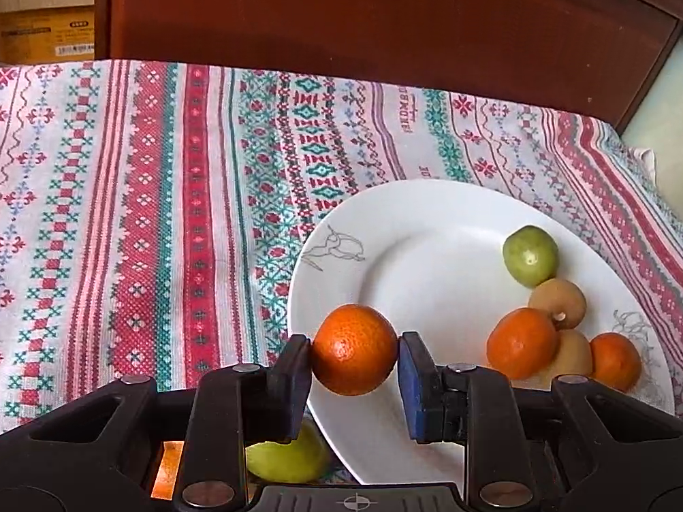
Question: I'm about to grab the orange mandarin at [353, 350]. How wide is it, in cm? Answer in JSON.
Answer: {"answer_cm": 2.4}

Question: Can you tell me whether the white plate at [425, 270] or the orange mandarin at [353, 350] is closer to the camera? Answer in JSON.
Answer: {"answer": "orange mandarin"}

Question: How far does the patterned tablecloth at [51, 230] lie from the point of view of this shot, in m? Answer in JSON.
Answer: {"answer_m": 0.208}

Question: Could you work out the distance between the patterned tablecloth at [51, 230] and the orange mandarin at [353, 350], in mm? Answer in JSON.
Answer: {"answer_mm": 163}

